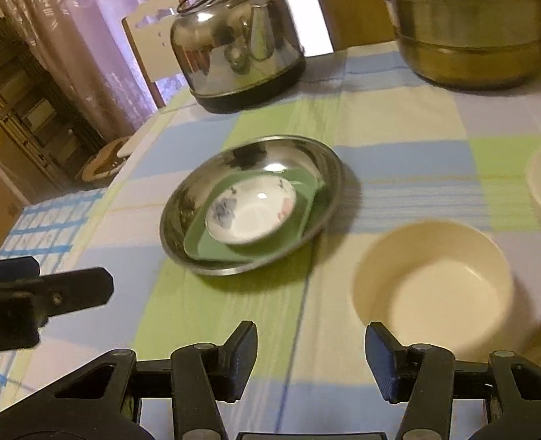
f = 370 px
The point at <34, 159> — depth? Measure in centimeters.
183.8 cm or so.

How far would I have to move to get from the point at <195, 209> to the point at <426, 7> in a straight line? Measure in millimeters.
Best guess: 388 mm.

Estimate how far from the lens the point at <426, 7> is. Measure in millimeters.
I'd estimate 396 mm.

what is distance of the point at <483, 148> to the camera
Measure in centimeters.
Looks like 36.6 cm.

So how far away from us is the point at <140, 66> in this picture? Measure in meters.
Approximately 1.659 m.

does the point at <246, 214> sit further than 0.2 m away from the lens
Yes.

